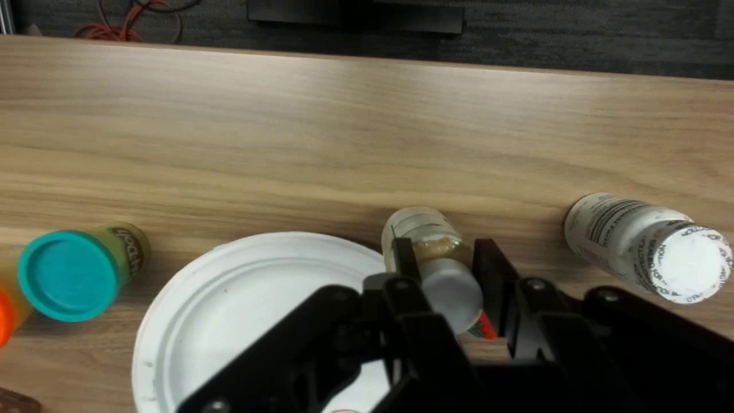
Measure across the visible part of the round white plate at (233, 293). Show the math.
Physical span ≈ 16.2 cm
Opposite edges: (132, 369), (336, 237)
Span in pixels = sqrt((336 - 132)^2 + (369 - 237)^2) = 243 px
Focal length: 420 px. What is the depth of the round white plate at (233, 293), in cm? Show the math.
Depth = focal length * physical span / span in pixels = 420 * 16.2 / 243 = 28.0 cm
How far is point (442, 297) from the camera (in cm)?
15.6
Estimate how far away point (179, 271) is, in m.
0.264
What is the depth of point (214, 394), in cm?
8.4
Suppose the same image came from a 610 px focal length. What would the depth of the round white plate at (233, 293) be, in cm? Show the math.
Depth = focal length * physical span / span in pixels = 610 * 16.2 / 243 = 40.7 cm
